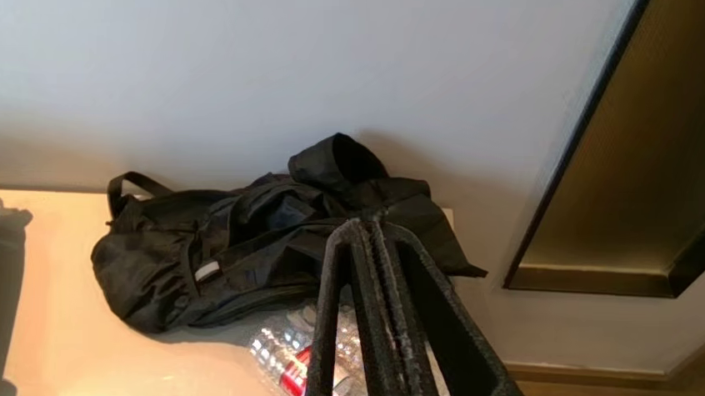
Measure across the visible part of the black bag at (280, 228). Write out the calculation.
Actual size ≈ 45.5 cm
Endpoints: (93, 263), (432, 201)
Apparent size = √((432 − 93)² + (263 − 201)²) = 345 px
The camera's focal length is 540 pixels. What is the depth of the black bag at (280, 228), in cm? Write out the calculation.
Distance from the camera = focal length × actual size ÷ apparent size = 540 × 45.5 ÷ 345 = 71.2 cm
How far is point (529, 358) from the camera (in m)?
1.321
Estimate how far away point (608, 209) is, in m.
0.822
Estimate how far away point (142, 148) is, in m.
0.788
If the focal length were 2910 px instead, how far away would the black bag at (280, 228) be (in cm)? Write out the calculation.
Distance from the camera = focal length × actual size ÷ apparent size = 2910 × 45.5 ÷ 345 = 383.8 cm
